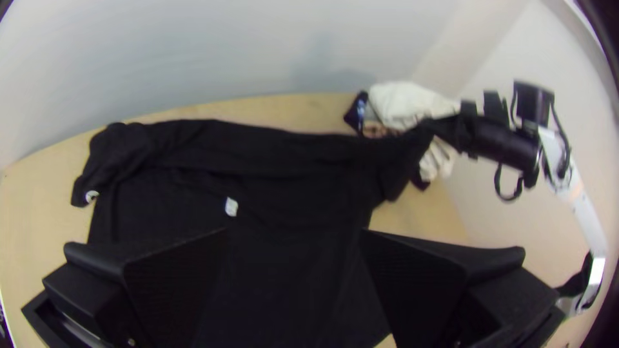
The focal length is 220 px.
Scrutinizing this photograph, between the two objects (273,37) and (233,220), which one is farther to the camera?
(273,37)

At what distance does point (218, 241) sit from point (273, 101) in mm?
464

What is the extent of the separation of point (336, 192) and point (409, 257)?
0.344 m

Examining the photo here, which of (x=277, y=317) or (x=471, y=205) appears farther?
(x=471, y=205)

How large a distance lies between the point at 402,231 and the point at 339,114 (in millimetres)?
333

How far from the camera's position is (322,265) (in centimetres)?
34.5

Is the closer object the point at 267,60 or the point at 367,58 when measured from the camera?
the point at 267,60

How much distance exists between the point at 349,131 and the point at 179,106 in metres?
0.415

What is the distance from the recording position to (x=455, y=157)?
0.449m

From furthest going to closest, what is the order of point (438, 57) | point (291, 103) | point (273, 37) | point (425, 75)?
point (425, 75) > point (438, 57) > point (291, 103) > point (273, 37)

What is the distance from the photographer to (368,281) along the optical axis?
13.95 inches

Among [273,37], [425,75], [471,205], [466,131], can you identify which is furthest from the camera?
[471,205]

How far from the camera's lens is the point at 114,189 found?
0.949 ft

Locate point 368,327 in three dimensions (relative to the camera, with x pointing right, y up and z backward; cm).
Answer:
(13.0, -26.1, -30.9)

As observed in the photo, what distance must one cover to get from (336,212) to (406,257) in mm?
326

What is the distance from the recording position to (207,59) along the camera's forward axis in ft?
1.281

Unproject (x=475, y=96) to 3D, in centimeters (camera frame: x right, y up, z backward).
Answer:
(140.4, 62.9, -120.5)

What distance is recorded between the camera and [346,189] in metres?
0.418

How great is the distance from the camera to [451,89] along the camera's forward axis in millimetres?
1181

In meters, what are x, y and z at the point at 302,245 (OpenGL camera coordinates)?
(0.014, -0.109, -0.348)

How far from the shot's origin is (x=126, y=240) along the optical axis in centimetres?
26.3

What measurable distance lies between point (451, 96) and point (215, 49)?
5.543 feet

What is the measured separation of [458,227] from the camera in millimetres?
509
